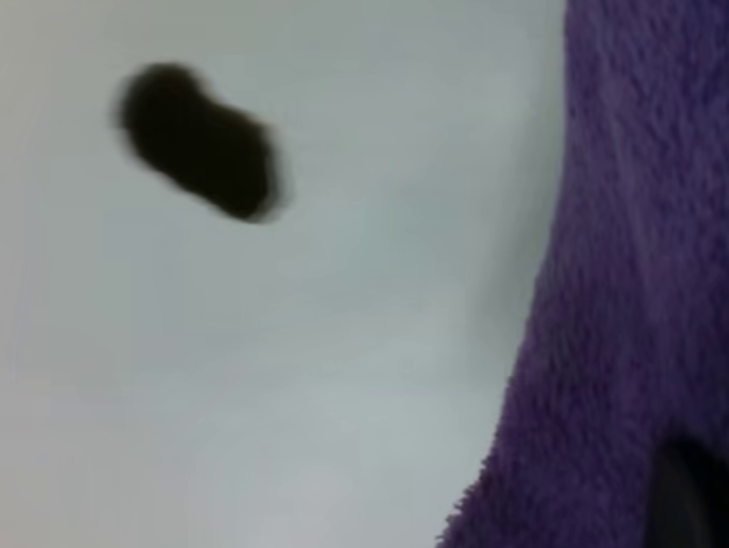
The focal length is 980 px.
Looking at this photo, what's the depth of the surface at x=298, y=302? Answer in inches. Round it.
10in
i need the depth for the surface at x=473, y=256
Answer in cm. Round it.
24cm
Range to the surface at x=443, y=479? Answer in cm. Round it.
26cm
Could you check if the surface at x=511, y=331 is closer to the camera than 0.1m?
No
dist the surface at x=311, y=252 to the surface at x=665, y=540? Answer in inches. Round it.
6in
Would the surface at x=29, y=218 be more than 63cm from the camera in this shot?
No
